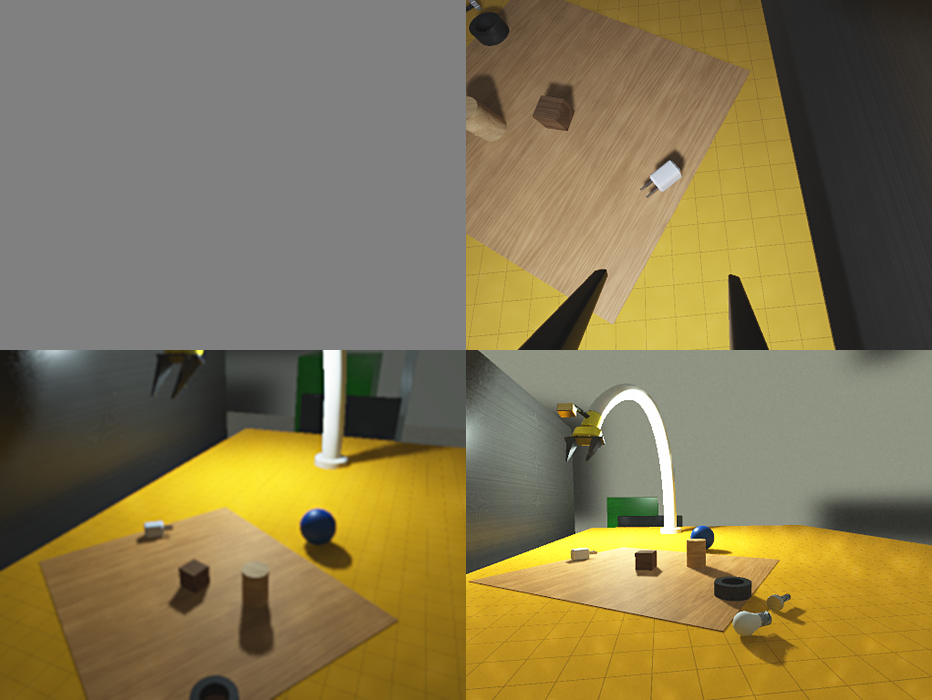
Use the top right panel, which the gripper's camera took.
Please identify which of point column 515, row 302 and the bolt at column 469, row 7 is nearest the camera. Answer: Point column 515, row 302 is the nearer one.
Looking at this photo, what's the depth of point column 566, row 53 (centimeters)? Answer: About 45.2 cm.
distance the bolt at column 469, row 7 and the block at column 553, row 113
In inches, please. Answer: Around 11.9 in, point to point.
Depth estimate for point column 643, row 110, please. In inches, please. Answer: Around 16.1 in.
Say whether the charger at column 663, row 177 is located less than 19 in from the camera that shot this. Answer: Yes
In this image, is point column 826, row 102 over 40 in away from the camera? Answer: No
